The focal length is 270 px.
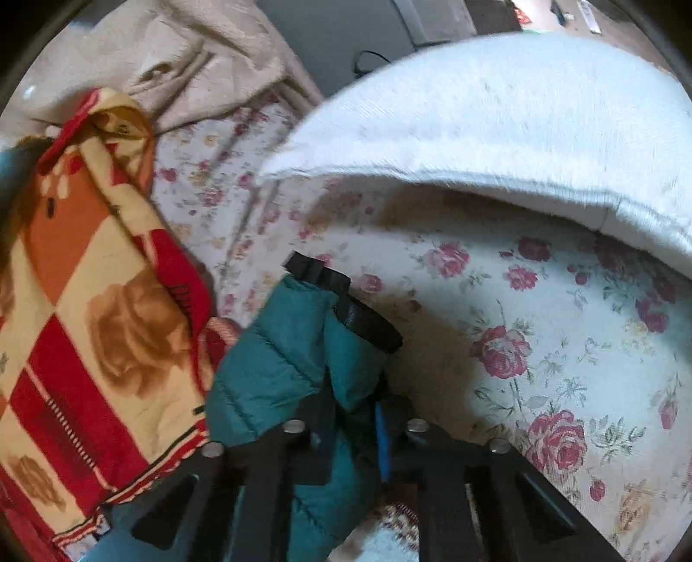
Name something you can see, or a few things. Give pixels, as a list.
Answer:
- beige blanket (194, 56)
- white pillow (497, 121)

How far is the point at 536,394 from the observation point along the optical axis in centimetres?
9.9

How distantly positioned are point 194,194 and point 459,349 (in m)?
0.343

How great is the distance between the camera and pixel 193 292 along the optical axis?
10.38 inches

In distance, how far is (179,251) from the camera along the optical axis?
0.856 feet

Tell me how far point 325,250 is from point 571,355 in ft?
0.630

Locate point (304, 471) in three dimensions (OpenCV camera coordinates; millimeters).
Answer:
(-13, 48, 66)

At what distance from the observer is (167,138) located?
25.2 centimetres

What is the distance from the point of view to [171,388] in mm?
257

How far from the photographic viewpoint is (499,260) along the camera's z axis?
13.4 centimetres

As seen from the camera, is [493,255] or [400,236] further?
[400,236]

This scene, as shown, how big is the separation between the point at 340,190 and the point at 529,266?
0.643 ft

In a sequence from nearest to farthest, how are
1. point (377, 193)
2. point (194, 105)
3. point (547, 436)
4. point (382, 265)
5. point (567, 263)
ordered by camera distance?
point (547, 436), point (567, 263), point (382, 265), point (377, 193), point (194, 105)

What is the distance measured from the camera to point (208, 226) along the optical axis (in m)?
0.293

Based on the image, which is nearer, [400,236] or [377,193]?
[400,236]

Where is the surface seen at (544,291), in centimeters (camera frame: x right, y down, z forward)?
(10.3, -0.8, 11.4)

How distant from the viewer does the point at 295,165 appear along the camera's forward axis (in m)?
0.121

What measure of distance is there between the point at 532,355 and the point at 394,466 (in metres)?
0.090
